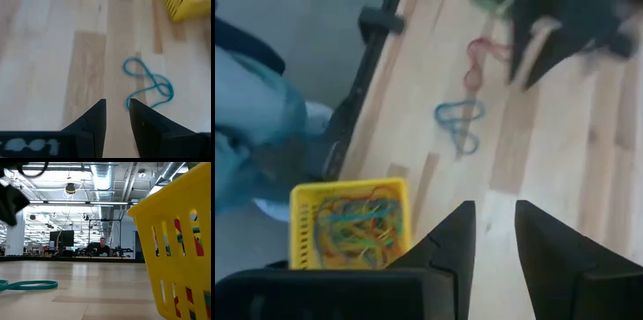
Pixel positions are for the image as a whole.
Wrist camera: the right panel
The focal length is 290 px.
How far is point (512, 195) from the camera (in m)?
0.391
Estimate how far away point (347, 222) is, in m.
0.328
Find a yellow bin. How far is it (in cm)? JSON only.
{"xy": [348, 225], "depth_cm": 32.8}
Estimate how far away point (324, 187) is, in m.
0.291
